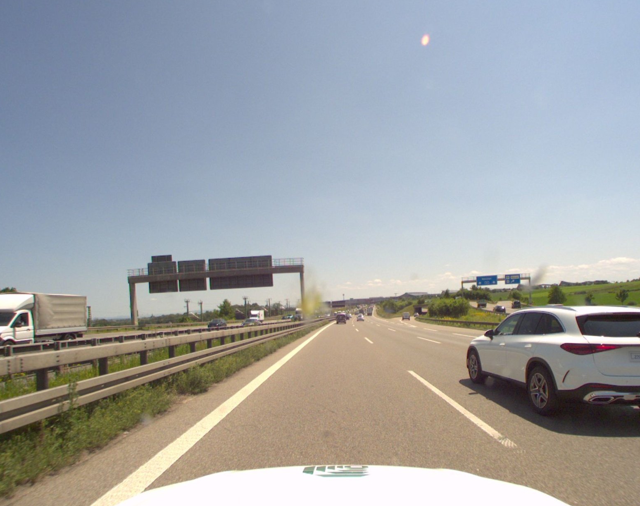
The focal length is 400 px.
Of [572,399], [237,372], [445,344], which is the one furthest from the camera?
[445,344]

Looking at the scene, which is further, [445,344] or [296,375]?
[445,344]

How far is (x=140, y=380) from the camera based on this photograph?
21.6 feet

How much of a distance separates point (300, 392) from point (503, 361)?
12.8 feet

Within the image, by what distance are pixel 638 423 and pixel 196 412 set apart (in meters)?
5.92

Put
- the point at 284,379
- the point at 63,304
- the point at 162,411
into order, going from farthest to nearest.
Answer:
the point at 63,304
the point at 284,379
the point at 162,411

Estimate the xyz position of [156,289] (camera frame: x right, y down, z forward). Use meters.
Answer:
(-23.18, 5.21, 57.42)

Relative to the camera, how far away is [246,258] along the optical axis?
56.6 meters

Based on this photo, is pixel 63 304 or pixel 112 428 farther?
pixel 63 304

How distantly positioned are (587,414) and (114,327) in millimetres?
52267

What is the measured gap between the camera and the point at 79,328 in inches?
975

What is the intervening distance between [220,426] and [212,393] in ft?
8.93

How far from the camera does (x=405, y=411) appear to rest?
19.8ft

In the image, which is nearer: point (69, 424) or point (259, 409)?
point (69, 424)

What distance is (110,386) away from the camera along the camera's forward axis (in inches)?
228

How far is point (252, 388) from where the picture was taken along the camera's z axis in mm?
8396

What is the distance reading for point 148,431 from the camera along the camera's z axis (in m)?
5.31

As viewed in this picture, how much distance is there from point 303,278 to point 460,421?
49.1 metres

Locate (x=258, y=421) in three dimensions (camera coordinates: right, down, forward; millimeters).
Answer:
(-923, 2470, 5694)

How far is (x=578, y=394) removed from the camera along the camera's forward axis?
481 centimetres

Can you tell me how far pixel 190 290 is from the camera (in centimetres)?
5684

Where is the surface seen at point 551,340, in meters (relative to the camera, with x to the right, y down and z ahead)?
(3.47, 1.29, 5.79)

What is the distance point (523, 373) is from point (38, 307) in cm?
2459
